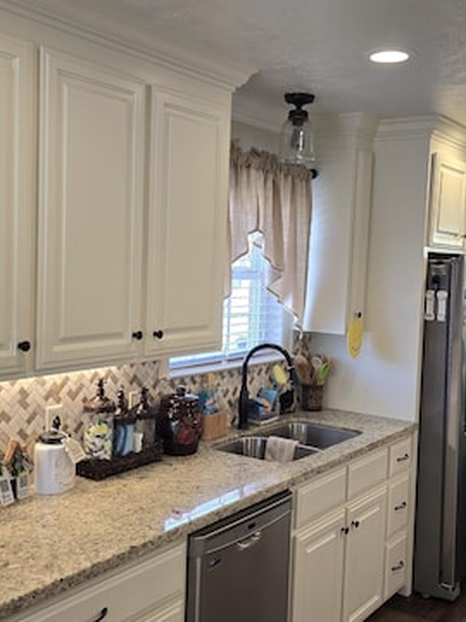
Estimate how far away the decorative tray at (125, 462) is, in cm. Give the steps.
Endpoints: (76, 474), (163, 454)
Physical size ≈ 30.7 cm
Apparent size = sqrt((163 - 76)^2 + (474 - 454)^2) = 89 px
Focal length ≈ 720 px
Distance = focal length * physical size / apparent size = 720 * 30.7 / 89 = 248.4 cm
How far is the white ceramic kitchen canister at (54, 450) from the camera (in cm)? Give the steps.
Endpoints: (55, 414), (55, 495)
Physical size ≈ 25.5 cm
Apparent size = 495 - 414 = 81 px
Distance = focal length * physical size / apparent size = 720 * 25.5 / 81 = 226.7 cm
